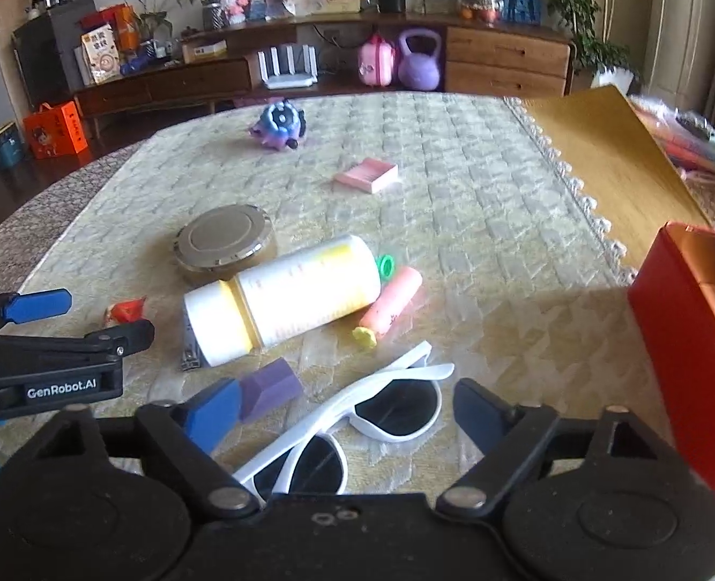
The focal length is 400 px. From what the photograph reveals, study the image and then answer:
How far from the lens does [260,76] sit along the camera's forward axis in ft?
5.25

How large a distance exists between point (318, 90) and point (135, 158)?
131.3 centimetres

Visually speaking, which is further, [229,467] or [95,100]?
[95,100]

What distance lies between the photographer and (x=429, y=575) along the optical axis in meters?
0.04

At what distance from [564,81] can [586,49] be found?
0.18 metres

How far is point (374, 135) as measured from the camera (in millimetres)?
429

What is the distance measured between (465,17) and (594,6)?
57.8 cm

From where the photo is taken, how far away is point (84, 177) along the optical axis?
0.44 m

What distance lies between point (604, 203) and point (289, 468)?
358mm

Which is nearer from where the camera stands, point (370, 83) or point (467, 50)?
point (467, 50)

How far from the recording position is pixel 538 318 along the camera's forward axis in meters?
0.24

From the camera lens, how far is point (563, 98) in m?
0.50

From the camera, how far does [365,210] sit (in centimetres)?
32.4

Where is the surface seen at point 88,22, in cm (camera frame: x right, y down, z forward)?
(-153.6, -154.1, 150.0)

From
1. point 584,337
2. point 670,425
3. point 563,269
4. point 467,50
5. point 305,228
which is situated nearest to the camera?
point 670,425

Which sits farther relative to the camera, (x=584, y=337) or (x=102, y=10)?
(x=102, y=10)

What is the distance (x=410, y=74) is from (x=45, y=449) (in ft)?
5.47

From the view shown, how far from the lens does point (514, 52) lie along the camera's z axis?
125.5 cm

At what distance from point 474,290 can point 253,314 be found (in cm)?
14.2

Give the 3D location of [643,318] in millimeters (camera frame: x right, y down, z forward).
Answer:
(193, 19, 218)

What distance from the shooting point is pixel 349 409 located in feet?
0.60

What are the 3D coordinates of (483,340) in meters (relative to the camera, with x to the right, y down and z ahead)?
(0.074, 0.029, 0.227)

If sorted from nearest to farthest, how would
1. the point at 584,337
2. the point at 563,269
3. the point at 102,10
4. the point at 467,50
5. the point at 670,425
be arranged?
the point at 670,425
the point at 584,337
the point at 563,269
the point at 467,50
the point at 102,10
